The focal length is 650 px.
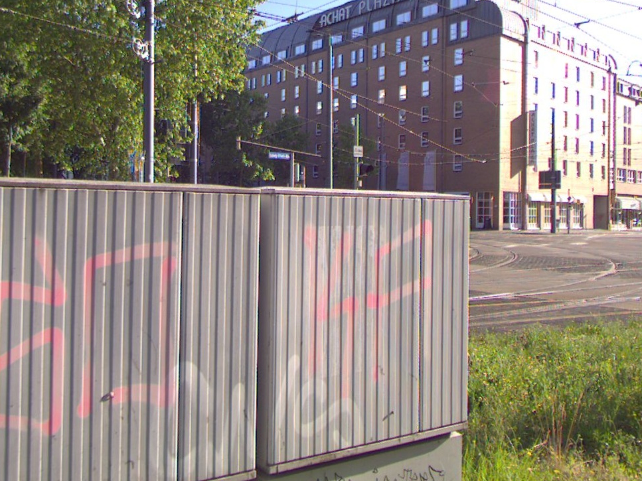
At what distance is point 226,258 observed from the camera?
2.42m

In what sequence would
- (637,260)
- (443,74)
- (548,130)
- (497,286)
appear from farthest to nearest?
(443,74), (548,130), (637,260), (497,286)

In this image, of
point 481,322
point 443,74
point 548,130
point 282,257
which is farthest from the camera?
point 443,74

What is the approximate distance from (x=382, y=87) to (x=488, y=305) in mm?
70904

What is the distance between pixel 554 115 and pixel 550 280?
6819 centimetres

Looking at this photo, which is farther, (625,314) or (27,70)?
(27,70)

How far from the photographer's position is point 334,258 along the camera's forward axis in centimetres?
275

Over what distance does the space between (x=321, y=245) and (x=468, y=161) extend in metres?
70.6

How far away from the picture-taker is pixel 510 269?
18079 mm

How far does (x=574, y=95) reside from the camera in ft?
272

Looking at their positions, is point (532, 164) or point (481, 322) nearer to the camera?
point (481, 322)

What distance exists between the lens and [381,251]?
2.92 m

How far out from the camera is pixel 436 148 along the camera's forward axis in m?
74.1

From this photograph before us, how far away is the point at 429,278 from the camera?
3.08m

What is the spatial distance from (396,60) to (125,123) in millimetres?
52317

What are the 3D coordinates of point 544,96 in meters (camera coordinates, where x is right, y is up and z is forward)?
(24.97, 15.74, 76.71)

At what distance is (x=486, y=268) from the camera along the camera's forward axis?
18411 mm

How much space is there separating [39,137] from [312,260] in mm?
46454

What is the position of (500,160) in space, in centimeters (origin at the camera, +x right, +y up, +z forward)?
(1809, 804, 6947)

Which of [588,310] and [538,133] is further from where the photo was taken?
[538,133]

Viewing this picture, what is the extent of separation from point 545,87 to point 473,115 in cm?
1170

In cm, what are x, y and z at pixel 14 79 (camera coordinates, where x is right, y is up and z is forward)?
(-1197, 601, 2396)

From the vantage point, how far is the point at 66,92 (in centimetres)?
3505
